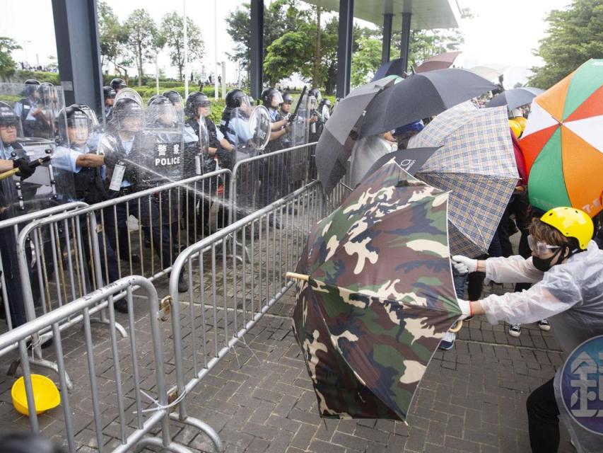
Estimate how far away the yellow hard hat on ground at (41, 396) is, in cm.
350.3
